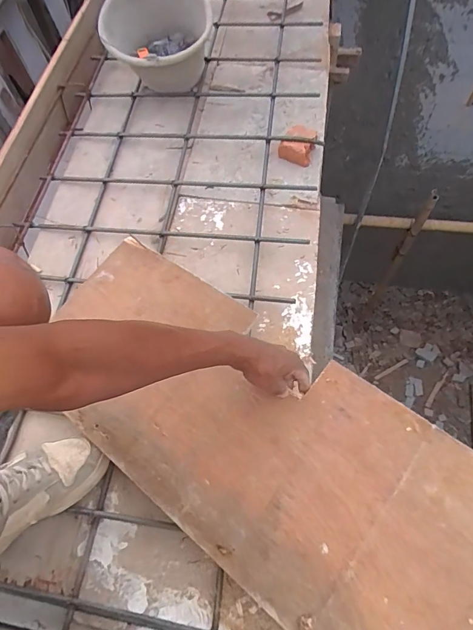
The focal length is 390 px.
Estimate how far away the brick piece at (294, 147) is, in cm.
92.0
